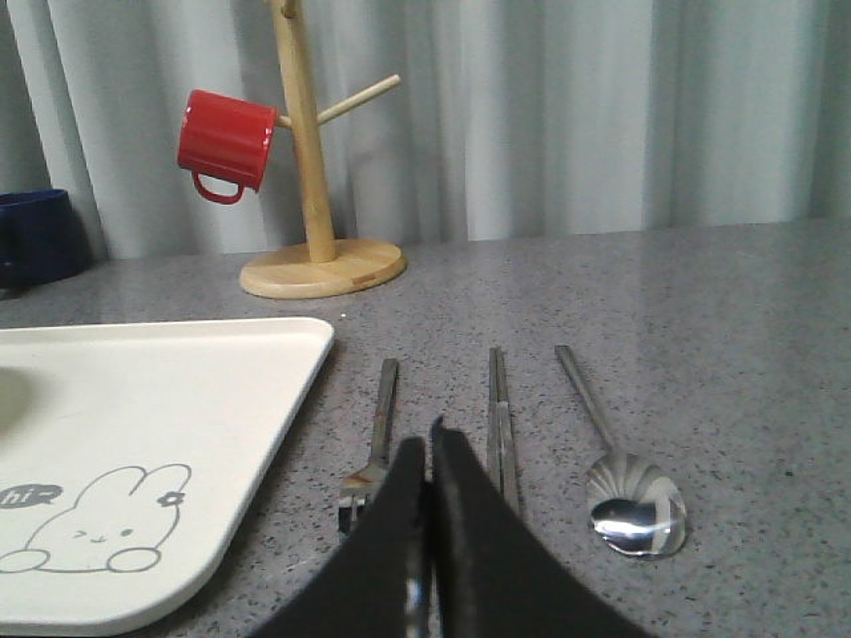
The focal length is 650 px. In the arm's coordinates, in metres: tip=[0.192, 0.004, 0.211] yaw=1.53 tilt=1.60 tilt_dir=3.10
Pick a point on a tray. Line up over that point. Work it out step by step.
Tray: pixel (142, 431)
Spot straight below the gripper: below the picture
Offset right in the picture ~ -0.163 m
Offset up in the picture ~ 0.209 m
Picture right, in the arm's axes = (cos(yaw), sin(yaw)) = (cos(1.53), sin(1.53)) = (0.041, 0.999)
Picture up, in the arm's axes = (-sin(yaw), cos(yaw)) = (-0.999, 0.041)
Move = offset right * picture right + offset up * picture up = -0.163 * (0.041, 0.999) + 0.209 * (-0.999, 0.041) = (-0.215, -0.154) m
New position = tip + move = (0.192, 0.004) + (-0.215, -0.154) = (-0.023, -0.150) m
Length of the move = sqrt((-0.215)**2 + (-0.154)**2) = 0.264 m
Lined up to begin with (within 0.02 m)? 0.264 >= 0.02, so no
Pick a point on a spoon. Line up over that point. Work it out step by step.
Spoon: pixel (636, 505)
Spot straight below the gripper: below the picture
Offset right in the picture ~ 0.068 m
Offset up in the picture ~ 0.113 m
Picture right, in the arm's axes = (cos(yaw), sin(yaw)) = (cos(1.53), sin(1.53)) = (0.041, 0.999)
Picture up, in the arm's axes = (-sin(yaw), cos(yaw)) = (-0.999, 0.041)
Move = offset right * picture right + offset up * picture up = 0.068 * (0.041, 0.999) + 0.113 * (-0.999, 0.041) = (-0.110, 0.073) m
New position = tip + move = (0.192, 0.004) + (-0.110, 0.073) = (0.082, 0.077) m
Length of the move = sqrt((-0.110)**2 + 0.073**2) = 0.132 m
Lined up to begin with (within 0.02 m)? 0.132 >= 0.02, so no
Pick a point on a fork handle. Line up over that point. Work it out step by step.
Fork handle: pixel (379, 448)
Spot straight below the gripper: below the picture
Offset right in the picture ~ -0.034 m
Offset up in the picture ~ 0.177 m
Picture right, in the arm's axes = (cos(yaw), sin(yaw)) = (cos(1.53), sin(1.53)) = (0.041, 0.999)
Picture up, in the arm's axes = (-sin(yaw), cos(yaw)) = (-0.999, 0.041)
Move = offset right * picture right + offset up * picture up = -0.034 * (0.041, 0.999) + 0.177 * (-0.999, 0.041) = (-0.178, -0.027) m
New position = tip + move = (0.192, 0.004) + (-0.178, -0.027) = (0.014, -0.023) m
Length of the move = sqrt((-0.178)**2 + (-0.027)**2) = 0.180 m
Lined up to begin with (within 0.02 m)? 0.180 >= 0.02, so no
